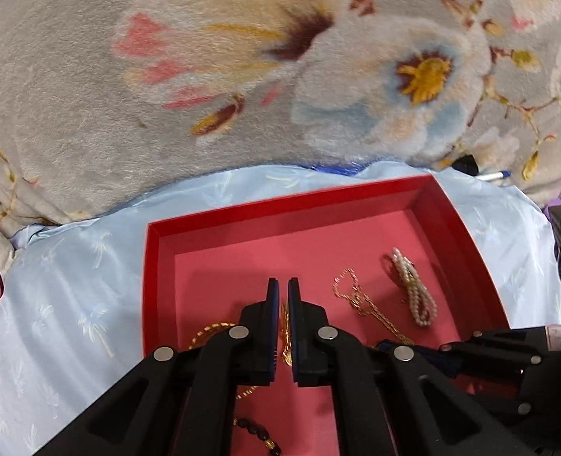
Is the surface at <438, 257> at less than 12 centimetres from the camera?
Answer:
no
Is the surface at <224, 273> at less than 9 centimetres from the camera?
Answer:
no
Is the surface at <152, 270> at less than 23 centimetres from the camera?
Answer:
yes
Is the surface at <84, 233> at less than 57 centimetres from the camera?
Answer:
yes
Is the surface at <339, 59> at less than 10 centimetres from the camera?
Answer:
no
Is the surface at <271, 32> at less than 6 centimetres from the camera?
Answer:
no
